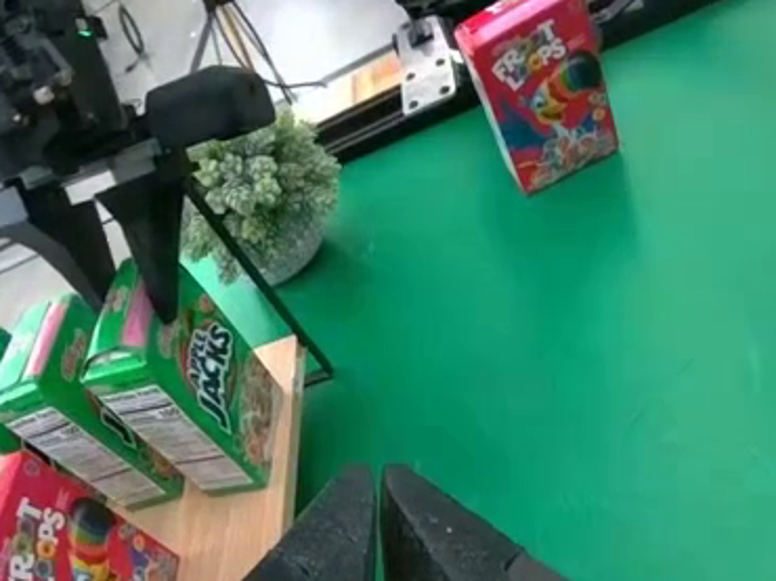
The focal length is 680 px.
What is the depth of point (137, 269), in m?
0.353
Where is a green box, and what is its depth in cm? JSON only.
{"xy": [40, 399], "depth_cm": 34.7}
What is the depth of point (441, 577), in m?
0.069
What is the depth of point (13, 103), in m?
0.250
